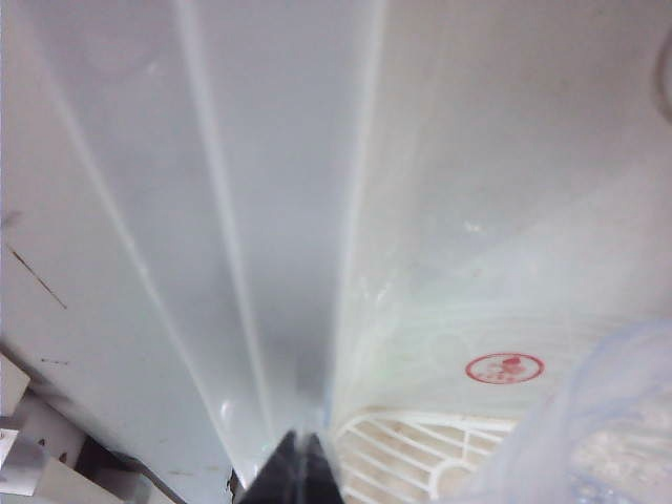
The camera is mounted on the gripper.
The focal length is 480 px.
closer: the spot at pixel column 454, row 311 or the spot at pixel column 4, row 441: the spot at pixel column 454, row 311
the spot at pixel column 513, row 357 distance from viewpoint: 161 mm
camera-to-spot at pixel column 459, row 365 distance: 169 mm
the spot at pixel column 536, row 88-to-spot at pixel column 560, row 344 depth gap: 68 mm
the spot at pixel column 528, row 335 camera depth: 149 mm
